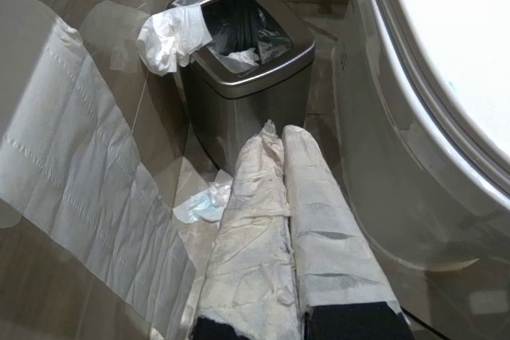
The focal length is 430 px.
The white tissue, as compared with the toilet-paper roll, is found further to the right in the image.
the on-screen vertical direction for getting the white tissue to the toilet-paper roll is down
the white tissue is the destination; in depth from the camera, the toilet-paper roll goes farther
